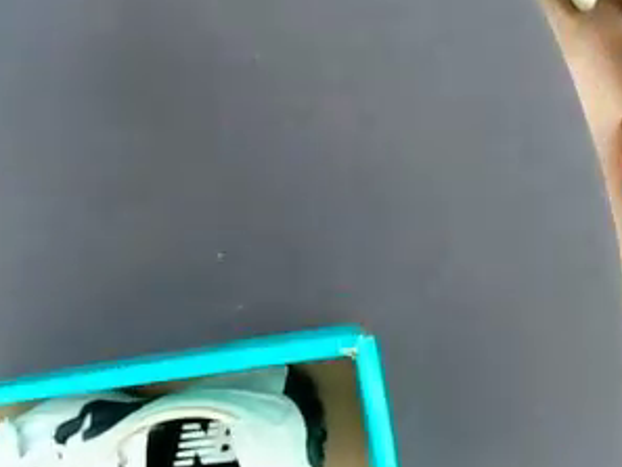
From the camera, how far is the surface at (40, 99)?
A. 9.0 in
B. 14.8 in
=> B
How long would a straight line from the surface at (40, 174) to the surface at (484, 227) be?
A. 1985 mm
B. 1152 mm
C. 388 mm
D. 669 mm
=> C
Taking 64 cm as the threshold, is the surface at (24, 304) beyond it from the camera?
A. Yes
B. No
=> B
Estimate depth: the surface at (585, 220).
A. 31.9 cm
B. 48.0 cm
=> A
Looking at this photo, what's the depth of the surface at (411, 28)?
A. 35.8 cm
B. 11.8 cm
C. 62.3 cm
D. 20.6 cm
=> A
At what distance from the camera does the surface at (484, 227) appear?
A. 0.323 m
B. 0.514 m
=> A
